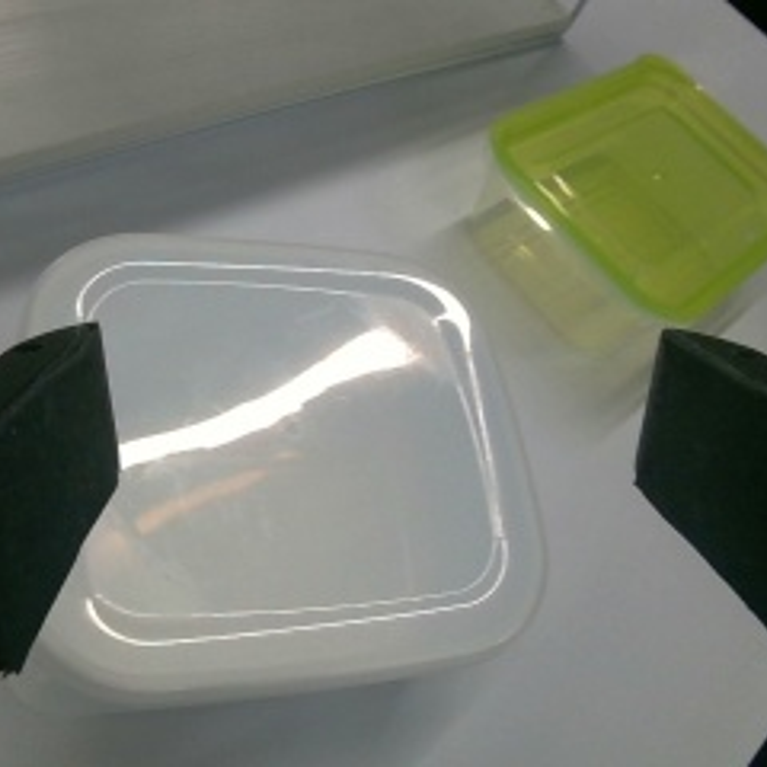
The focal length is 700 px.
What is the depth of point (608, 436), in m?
0.28
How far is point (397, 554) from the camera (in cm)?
15.9
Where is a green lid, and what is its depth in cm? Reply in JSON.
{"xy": [631, 161], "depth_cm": 29.6}
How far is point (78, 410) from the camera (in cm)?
9.3
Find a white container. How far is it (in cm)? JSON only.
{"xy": [311, 557], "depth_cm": 15.3}
